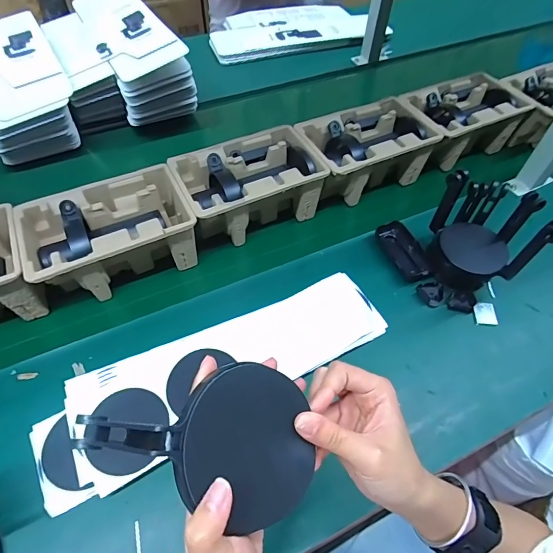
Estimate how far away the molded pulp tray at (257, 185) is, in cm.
62.9
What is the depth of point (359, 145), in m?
0.644
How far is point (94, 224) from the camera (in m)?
0.516
